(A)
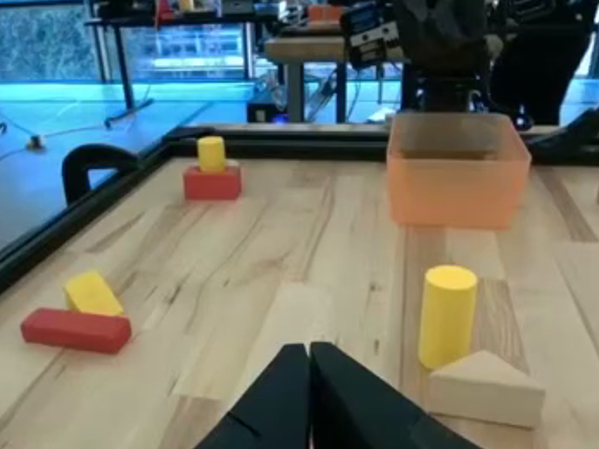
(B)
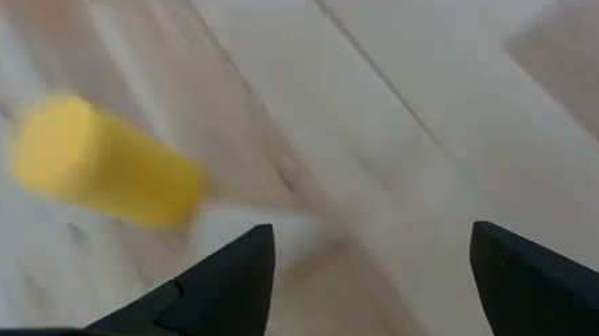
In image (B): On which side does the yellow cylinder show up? left
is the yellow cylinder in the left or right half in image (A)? right
